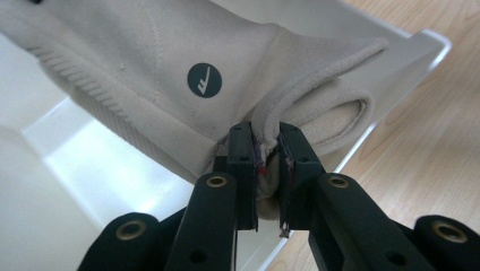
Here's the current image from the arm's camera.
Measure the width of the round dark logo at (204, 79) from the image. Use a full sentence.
The round dark logo at (204, 79) measures 1.7 cm across.
